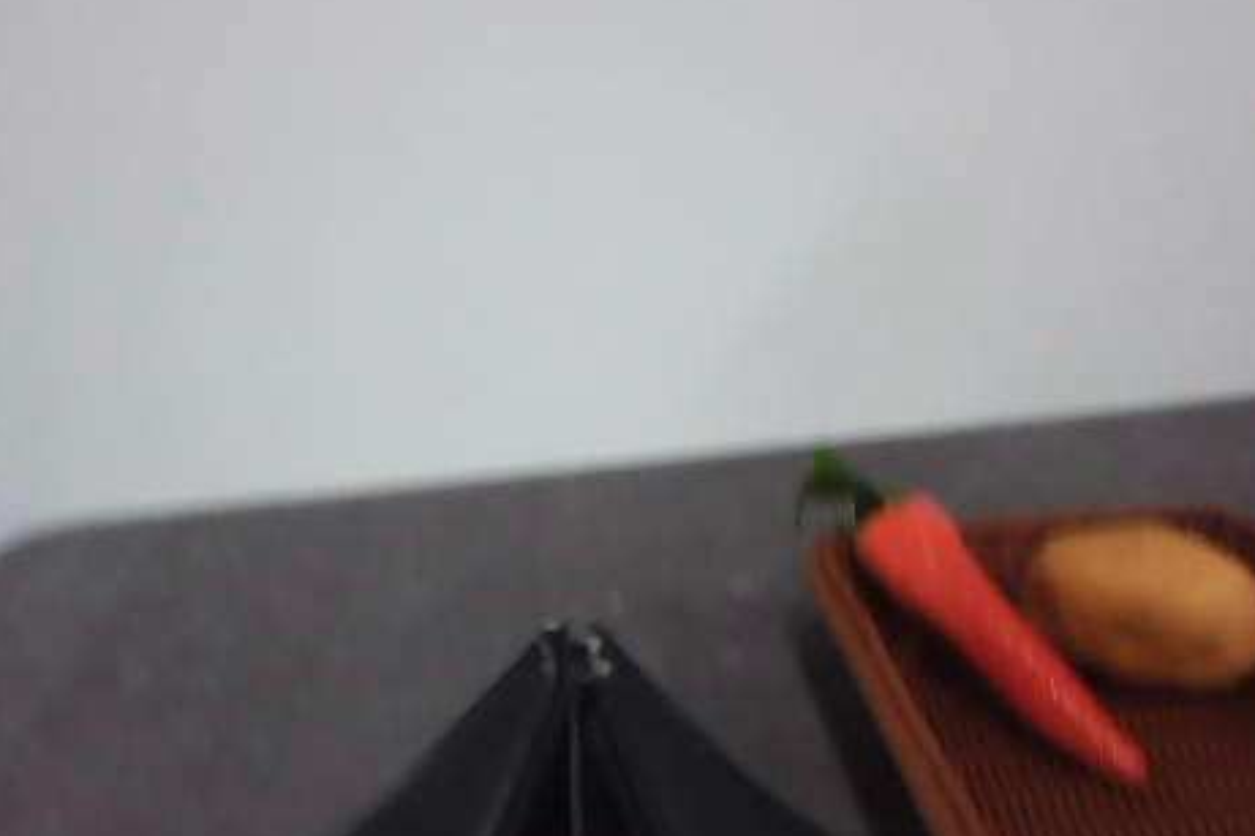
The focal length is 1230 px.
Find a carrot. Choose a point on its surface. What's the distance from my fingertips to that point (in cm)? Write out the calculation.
Where the fingertips would meet: at (572, 668), depth: about 13.3 cm
Carrot: at (913, 545), depth: about 50.1 cm
Ahead = object depth - fingertip depth = 50.1 - 13.3 = 36.8 cm
Right of the fingertips: about 13.8 cm
Down from the fingertips: about 2.5 cm
Distance = sqrt(ahead^2 + right^2 + down^2) = sqrt(36.8^2 + 13.8^2 + 2.5^2) = 39.4 cm
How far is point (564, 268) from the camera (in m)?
0.766
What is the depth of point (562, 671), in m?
0.118
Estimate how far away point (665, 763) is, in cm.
9.8
